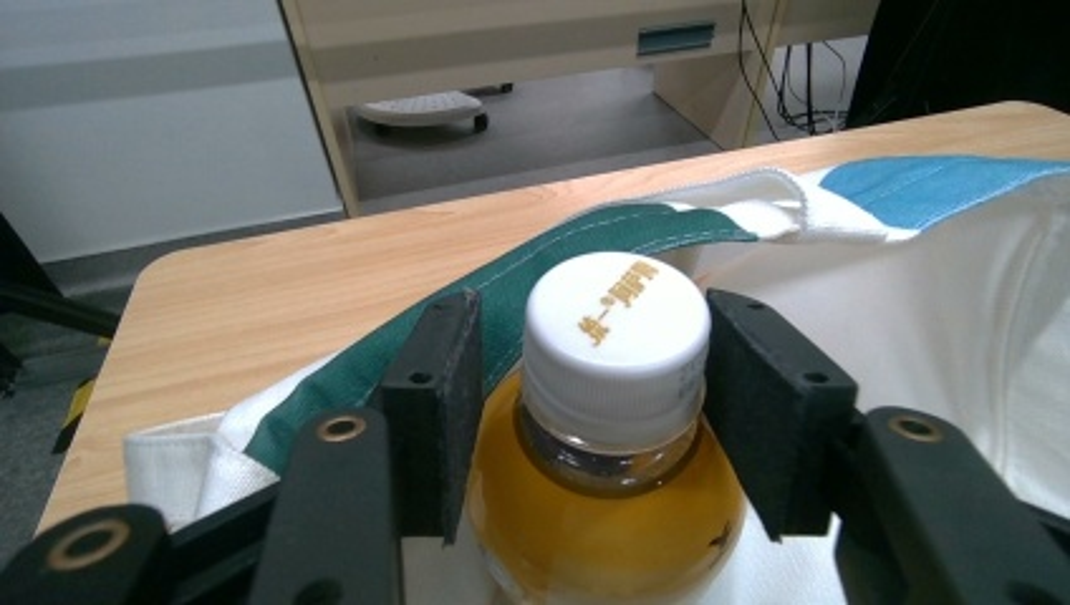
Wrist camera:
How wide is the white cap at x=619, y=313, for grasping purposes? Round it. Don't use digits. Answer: one inch
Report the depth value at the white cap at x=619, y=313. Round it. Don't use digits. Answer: three inches
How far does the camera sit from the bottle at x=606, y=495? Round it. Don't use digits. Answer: three inches
